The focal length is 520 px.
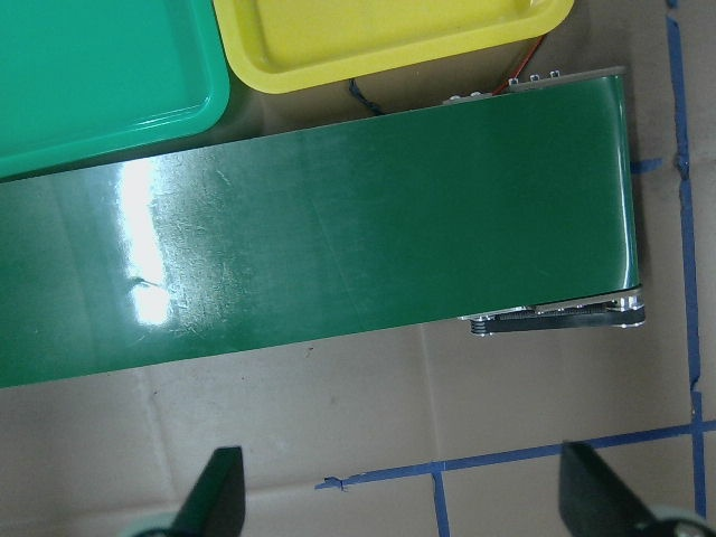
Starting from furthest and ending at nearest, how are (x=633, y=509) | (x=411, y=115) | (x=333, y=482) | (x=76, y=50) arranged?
(x=333, y=482) > (x=76, y=50) > (x=411, y=115) > (x=633, y=509)

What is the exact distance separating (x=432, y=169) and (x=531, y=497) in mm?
327

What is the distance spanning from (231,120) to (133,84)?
0.082m

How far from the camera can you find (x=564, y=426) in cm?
46.7

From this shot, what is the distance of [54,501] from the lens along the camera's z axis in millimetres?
484

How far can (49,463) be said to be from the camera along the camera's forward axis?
1.566 ft

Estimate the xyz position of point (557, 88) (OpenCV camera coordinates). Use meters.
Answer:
(0.130, -0.119, 0.349)

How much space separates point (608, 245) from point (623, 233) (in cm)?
1.4

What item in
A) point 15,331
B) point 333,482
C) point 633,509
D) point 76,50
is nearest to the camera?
point 633,509

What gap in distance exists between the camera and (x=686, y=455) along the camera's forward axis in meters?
0.471

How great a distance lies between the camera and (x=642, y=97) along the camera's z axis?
417mm

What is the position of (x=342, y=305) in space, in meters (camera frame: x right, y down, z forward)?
(-0.016, 0.030, 0.374)

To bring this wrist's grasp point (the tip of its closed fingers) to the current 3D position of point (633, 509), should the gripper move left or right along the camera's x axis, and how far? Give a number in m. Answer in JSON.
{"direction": "right", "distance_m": 0.047}

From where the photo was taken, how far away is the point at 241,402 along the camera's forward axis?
46.5cm

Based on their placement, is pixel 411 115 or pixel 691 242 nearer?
pixel 411 115

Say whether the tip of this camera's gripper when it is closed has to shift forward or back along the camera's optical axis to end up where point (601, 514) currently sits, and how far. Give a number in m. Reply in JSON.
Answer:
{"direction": "back", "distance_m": 0.040}

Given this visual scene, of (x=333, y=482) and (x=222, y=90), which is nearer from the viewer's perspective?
(x=222, y=90)

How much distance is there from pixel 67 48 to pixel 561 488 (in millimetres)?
460

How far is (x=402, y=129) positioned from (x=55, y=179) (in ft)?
0.801

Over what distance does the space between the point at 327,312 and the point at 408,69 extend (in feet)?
0.672

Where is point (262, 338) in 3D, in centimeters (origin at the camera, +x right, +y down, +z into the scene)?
(-7.5, 5.4, 37.8)

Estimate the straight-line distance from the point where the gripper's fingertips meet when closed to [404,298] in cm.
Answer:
21.8

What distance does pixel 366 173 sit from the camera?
14.13 inches

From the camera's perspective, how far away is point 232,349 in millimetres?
380

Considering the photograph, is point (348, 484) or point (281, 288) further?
point (348, 484)

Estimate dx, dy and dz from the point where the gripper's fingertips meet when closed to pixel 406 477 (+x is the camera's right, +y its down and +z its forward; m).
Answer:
(0.028, 0.136, 0.318)

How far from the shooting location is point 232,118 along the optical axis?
42.1cm
